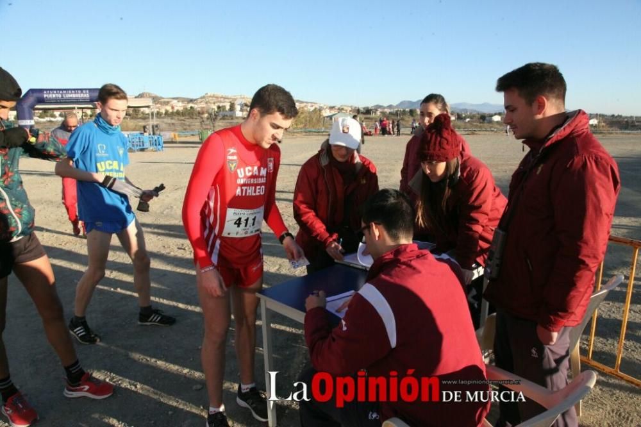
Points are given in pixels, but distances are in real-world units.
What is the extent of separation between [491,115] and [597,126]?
21507 mm

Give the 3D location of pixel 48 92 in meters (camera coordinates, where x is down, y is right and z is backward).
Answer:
(-5.65, -12.65, -20.28)

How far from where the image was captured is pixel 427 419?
1667mm

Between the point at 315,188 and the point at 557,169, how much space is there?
178cm

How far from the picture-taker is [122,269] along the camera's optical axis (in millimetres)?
5633

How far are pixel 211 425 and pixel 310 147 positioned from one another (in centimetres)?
2195

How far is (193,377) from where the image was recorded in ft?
11.1

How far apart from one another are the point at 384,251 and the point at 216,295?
0.98m

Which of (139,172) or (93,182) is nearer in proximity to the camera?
(93,182)

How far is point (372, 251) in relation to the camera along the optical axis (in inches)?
75.1

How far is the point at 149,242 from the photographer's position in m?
6.75

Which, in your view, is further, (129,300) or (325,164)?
(129,300)

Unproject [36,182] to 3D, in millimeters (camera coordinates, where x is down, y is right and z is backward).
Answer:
(-888, -8119, -12461)

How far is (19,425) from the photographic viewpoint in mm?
2781

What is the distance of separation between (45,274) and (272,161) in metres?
1.61

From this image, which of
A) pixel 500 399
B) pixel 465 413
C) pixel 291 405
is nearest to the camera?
pixel 465 413

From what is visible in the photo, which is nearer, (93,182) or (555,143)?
(555,143)

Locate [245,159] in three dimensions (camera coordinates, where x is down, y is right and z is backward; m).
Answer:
(-0.30, -0.43, -2.46)

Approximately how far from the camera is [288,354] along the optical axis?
365 cm

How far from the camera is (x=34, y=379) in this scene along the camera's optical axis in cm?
333

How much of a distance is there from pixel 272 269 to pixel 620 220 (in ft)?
19.7

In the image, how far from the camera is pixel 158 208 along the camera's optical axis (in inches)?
350

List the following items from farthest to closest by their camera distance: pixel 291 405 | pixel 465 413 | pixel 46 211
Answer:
pixel 46 211 > pixel 291 405 > pixel 465 413
